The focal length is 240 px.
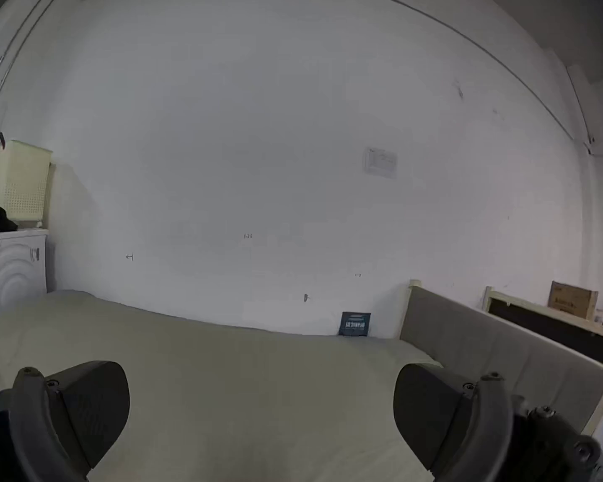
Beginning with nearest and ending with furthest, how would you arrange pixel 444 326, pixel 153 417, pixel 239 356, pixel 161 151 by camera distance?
pixel 153 417, pixel 239 356, pixel 444 326, pixel 161 151

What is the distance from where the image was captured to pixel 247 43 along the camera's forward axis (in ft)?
3.652

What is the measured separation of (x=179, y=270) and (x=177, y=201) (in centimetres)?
36.3

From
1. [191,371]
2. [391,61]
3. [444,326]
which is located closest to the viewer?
[191,371]

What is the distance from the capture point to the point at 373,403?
636 mm

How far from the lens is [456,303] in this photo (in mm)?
903

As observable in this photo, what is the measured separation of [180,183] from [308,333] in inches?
41.80

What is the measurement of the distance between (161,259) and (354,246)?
3.396 feet

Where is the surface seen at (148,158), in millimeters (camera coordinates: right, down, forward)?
(-808, -460, 1058)

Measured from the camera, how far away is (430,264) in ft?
4.510

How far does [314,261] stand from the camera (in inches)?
48.87

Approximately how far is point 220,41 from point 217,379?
176.7cm

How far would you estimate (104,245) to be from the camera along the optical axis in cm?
102.9

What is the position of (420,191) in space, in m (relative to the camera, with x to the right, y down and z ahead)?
(0.737, -0.302, 1.341)

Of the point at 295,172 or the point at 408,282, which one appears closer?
the point at 295,172

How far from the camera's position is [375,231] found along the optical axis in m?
1.295

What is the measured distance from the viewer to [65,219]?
965 millimetres

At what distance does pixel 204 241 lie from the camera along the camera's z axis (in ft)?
3.724

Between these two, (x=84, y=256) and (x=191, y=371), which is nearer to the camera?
(x=191, y=371)

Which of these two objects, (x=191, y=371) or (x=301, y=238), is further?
(x=301, y=238)

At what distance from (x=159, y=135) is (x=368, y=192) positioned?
46.93 inches

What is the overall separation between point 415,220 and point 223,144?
3.828 feet

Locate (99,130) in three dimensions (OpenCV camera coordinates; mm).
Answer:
(-1184, -699, 980)
